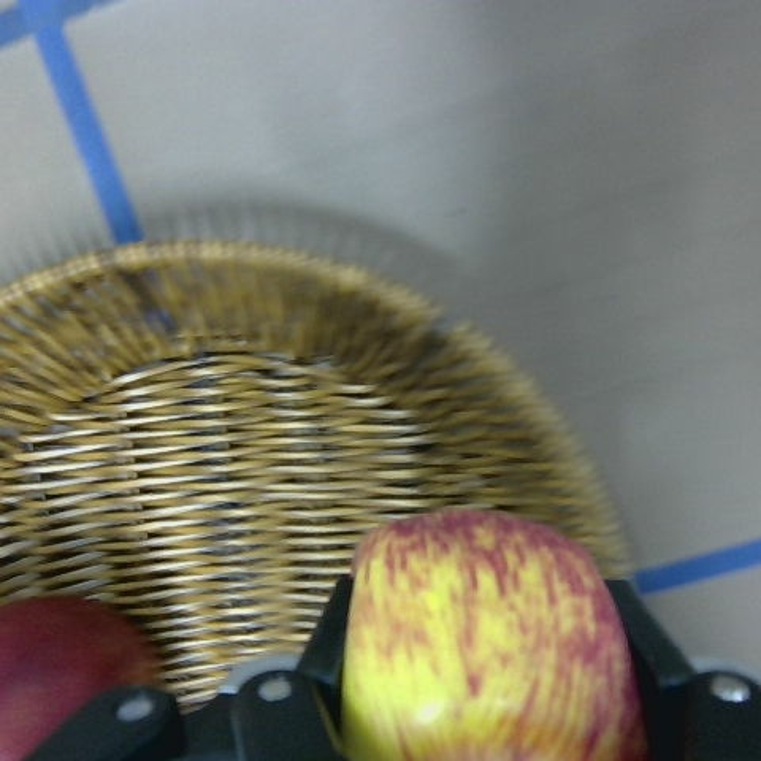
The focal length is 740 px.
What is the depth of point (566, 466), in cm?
20.6
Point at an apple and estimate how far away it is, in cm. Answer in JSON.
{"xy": [489, 653], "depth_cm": 12.0}
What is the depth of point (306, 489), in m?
0.244
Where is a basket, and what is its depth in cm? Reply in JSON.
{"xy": [168, 432], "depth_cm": 24.0}
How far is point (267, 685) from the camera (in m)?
0.112
